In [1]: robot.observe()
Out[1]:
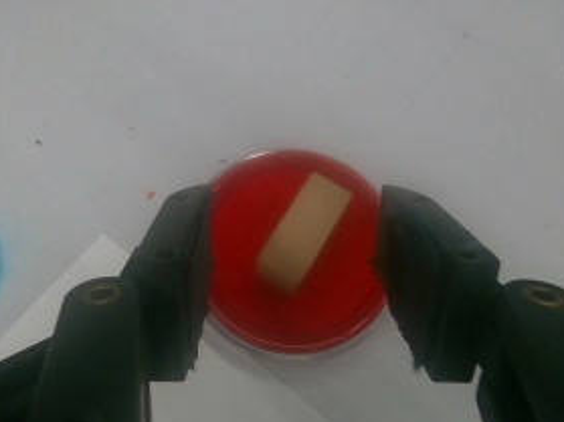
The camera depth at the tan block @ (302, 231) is 13.6 centimetres.
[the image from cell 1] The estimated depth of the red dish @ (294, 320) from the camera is 14.9 centimetres.
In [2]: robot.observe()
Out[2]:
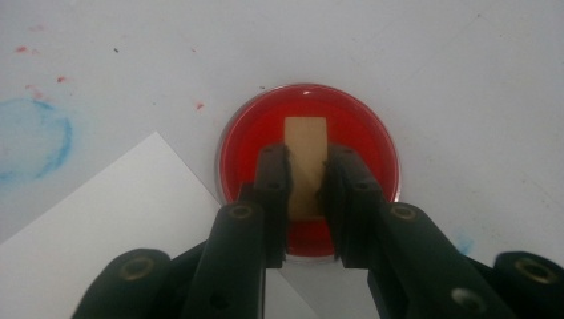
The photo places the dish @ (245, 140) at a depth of 12.5 centimetres.
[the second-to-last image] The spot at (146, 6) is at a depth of 21.5 centimetres.
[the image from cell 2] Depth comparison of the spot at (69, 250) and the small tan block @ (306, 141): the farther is the spot at (69, 250).
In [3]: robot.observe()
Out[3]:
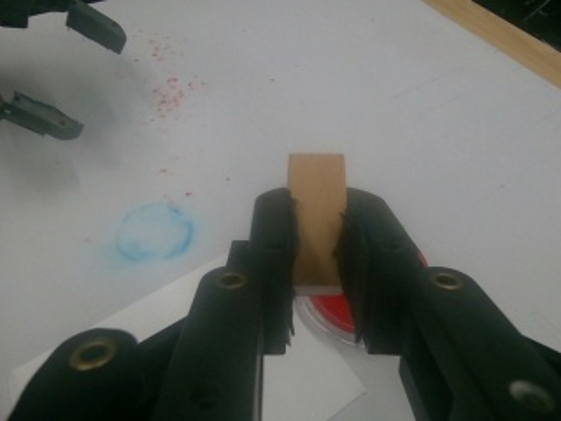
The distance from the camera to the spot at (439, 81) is 35.7 centimetres.
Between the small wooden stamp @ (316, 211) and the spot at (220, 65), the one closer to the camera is the small wooden stamp @ (316, 211).
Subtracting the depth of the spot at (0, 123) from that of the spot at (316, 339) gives -8.6 centimetres.
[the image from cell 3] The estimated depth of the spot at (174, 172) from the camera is 27.9 centimetres.
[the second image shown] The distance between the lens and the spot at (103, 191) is 12.9 centimetres.
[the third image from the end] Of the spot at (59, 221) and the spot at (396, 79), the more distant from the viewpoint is the spot at (396, 79).
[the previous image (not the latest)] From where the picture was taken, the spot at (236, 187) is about 11.8 centimetres away.
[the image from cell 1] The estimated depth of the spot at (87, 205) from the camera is 17.5 centimetres.
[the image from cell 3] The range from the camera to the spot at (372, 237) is 8.4 centimetres.
